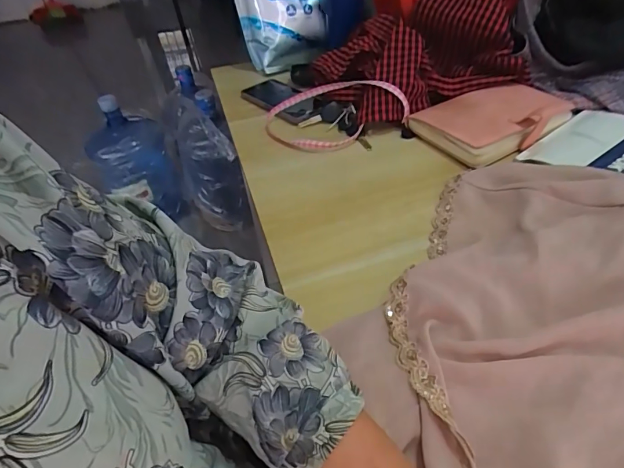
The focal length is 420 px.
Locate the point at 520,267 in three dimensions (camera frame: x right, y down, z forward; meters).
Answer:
(0.200, 0.032, 0.394)

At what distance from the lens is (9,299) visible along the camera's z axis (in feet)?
0.590

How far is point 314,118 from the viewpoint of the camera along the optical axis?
26.88 inches

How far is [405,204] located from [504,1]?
398 mm

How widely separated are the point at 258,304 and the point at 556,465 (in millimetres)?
237

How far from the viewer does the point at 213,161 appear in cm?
136.1

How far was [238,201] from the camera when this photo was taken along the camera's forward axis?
146.8 cm

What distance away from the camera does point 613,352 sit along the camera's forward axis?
0.333 metres

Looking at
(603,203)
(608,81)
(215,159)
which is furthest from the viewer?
(215,159)

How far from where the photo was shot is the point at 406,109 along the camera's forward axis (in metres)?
0.631

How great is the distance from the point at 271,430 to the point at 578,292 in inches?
11.50

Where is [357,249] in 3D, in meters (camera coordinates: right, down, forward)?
(0.053, 0.018, 0.478)

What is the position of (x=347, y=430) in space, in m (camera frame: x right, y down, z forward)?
(0.023, 0.123, 0.261)

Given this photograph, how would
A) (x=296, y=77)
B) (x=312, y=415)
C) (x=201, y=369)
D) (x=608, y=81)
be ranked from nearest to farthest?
(x=312, y=415)
(x=201, y=369)
(x=608, y=81)
(x=296, y=77)

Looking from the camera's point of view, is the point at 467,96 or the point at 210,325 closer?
the point at 210,325

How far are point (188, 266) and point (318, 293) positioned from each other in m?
0.184

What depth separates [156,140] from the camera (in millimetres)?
1539

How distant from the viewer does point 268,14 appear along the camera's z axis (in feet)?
2.723

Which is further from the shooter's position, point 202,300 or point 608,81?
point 608,81

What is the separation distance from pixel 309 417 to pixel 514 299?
21.9 centimetres

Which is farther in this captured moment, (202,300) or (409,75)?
(409,75)

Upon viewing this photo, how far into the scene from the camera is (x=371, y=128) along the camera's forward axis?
64.2cm

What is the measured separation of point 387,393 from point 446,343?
6.8 centimetres
